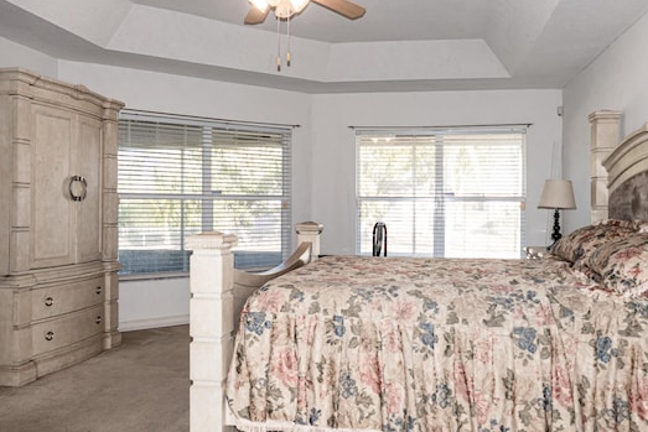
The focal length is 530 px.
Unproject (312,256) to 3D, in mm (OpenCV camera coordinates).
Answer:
(-73, 274, 3600)

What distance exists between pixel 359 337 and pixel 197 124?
3.61 meters

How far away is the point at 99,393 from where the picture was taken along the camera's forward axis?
3257 mm

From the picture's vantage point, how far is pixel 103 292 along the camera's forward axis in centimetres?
422

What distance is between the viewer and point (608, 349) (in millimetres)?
2006

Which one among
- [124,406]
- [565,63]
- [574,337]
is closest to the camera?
[574,337]

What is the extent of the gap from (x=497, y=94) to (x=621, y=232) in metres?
2.95

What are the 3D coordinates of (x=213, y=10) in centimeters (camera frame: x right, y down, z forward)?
(-89, -167, 436)

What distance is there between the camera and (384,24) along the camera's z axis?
4479 millimetres

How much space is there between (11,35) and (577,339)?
13.8 feet

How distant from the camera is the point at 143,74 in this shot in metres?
4.93

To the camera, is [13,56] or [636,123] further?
[13,56]

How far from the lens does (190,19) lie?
450 cm

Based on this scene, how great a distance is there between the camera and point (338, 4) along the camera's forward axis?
3061mm

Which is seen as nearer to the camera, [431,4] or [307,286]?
[307,286]

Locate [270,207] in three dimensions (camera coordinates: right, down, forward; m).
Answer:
(-0.55, -0.09, 5.60)

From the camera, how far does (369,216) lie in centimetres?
571

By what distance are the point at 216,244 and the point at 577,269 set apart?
1.76 m

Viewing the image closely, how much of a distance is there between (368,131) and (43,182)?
315cm

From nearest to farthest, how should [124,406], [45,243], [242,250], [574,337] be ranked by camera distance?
[574,337] < [124,406] < [45,243] < [242,250]

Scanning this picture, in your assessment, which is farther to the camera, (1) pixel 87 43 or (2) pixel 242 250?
(2) pixel 242 250

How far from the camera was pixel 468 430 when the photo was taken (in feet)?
6.98

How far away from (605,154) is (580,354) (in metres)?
2.05
